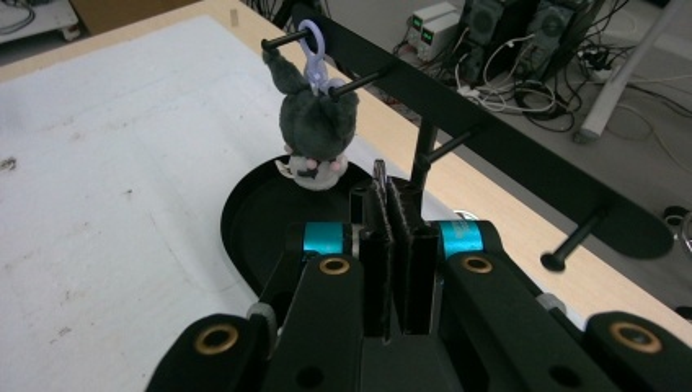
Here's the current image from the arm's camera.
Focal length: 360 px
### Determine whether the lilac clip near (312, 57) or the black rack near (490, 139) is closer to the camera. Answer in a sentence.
Of the lilac clip near (312, 57) and the black rack near (490, 139), the shallower in depth is the black rack.

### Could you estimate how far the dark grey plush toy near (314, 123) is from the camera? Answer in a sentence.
Looking through the camera, the dark grey plush toy near (314, 123) is about 27.2 cm away.

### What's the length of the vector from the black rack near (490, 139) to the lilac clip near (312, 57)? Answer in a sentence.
Measured point to point, the black rack near (490, 139) and the lilac clip near (312, 57) are 14.0 cm apart.

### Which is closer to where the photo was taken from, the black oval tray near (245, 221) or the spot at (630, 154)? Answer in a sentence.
Of the two, the black oval tray near (245, 221) and the spot at (630, 154), the one nearest the camera is the black oval tray near (245, 221).

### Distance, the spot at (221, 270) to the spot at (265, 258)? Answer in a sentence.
The 3D distance between the spot at (221, 270) and the spot at (265, 258) comes to 4.1 cm.

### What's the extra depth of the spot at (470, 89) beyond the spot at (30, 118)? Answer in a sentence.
How much farther the spot at (470, 89) is than the spot at (30, 118) from the camera: 107.2 cm.

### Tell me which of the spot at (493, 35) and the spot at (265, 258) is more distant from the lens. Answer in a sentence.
Of the spot at (493, 35) and the spot at (265, 258), the more distant from the viewpoint is the spot at (493, 35).

